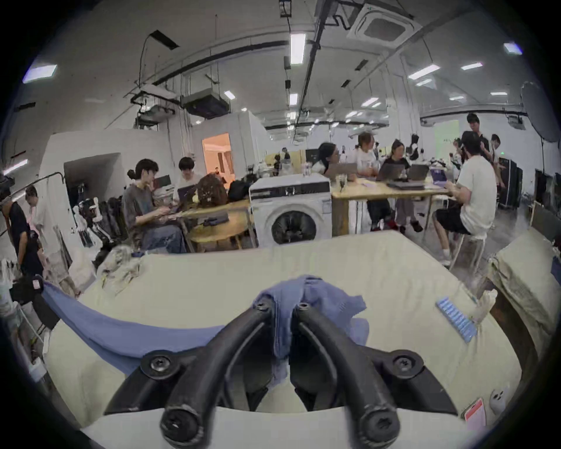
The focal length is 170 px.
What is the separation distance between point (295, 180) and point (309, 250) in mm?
575

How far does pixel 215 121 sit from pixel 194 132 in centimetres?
98.5

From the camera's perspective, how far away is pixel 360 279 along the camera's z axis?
55.7cm

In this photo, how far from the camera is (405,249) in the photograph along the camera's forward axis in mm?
663

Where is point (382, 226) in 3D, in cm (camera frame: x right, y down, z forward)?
(123.2, 2.4, 176.8)

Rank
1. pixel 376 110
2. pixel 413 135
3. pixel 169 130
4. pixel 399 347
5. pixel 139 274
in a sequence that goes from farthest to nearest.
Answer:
pixel 376 110, pixel 169 130, pixel 413 135, pixel 139 274, pixel 399 347

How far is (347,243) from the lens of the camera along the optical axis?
0.820 m

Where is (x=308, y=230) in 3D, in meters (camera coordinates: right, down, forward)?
(0.220, 0.043, 1.292)

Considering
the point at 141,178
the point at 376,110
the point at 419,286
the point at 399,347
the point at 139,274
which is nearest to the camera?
the point at 399,347

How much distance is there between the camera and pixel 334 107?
618.3 centimetres

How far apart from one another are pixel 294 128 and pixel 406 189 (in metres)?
7.101

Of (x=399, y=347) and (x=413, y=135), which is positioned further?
(x=413, y=135)

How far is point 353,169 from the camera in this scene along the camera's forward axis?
4.763 ft

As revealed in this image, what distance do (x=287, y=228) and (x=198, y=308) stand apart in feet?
2.988

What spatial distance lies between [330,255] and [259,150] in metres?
6.425

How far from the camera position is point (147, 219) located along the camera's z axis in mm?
1227

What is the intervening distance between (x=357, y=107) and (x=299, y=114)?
9.316 ft

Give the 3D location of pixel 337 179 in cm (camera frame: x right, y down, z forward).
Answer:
(40.4, -32.0, 110.8)

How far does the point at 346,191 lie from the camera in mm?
1144

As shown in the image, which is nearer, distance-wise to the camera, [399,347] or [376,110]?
[399,347]

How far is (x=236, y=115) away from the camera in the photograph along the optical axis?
504.8 centimetres

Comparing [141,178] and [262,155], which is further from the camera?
[262,155]

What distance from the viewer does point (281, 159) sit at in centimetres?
557.5
